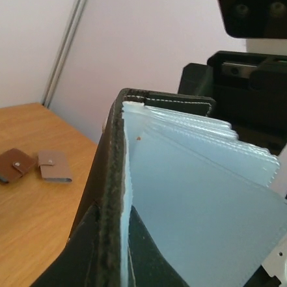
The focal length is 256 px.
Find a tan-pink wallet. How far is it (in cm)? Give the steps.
Location: (55, 166)
Endpoints: (39, 166), (69, 166)
Span in the image = 69 - 39 = 30 px
True span ≈ 7.7 cm
Depth = focal length · true span / span in the image = 256 · 7.7 / 30 = 65.7 cm
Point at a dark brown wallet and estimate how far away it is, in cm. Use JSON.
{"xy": [8, 165], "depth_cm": 57.9}
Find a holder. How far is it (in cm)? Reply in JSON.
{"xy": [190, 190], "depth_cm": 10.4}
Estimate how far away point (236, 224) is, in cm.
10.5
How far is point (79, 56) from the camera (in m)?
0.875
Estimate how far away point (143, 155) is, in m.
0.104
